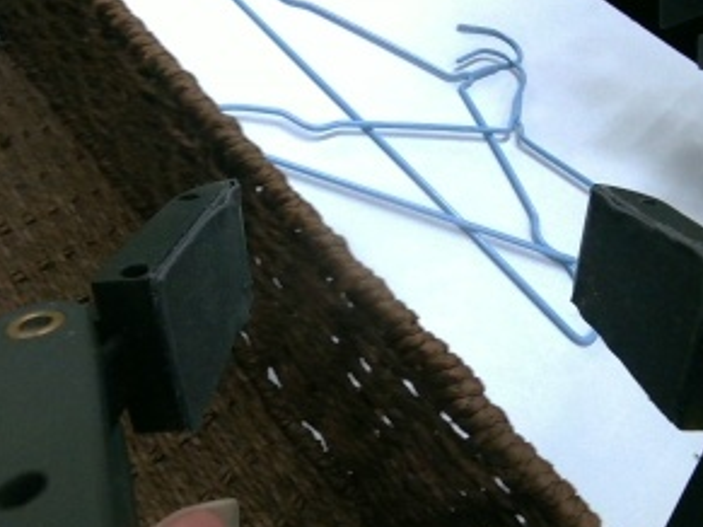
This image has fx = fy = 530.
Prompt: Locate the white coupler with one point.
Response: I'd need a view that shows the white coupler, and this one doesn't.

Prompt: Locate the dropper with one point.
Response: I don't see a dropper.

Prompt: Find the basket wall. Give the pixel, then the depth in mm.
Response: x=356, y=378, 159 millimetres

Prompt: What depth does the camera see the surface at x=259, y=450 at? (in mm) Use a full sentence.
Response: The distance from the camera to the surface at x=259, y=450 is 217 millimetres.

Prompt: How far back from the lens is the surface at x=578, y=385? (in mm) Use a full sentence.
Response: Relative to the camera, the surface at x=578, y=385 sits at a depth of 273 millimetres.

